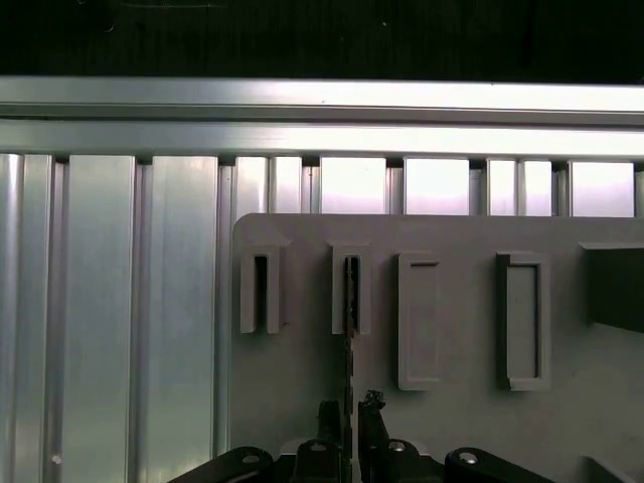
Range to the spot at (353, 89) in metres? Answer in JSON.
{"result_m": 0.19}
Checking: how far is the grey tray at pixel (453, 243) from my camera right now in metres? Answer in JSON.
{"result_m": 0.18}
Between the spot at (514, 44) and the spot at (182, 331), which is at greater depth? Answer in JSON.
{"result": "spot at (514, 44)"}
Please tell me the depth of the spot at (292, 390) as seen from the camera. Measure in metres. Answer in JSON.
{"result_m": 0.18}
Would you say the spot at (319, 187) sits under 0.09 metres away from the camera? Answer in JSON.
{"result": false}
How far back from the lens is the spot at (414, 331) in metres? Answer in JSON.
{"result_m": 0.17}
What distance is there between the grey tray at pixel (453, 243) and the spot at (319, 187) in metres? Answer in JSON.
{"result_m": 0.07}
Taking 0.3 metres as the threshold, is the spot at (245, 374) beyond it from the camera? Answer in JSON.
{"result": false}
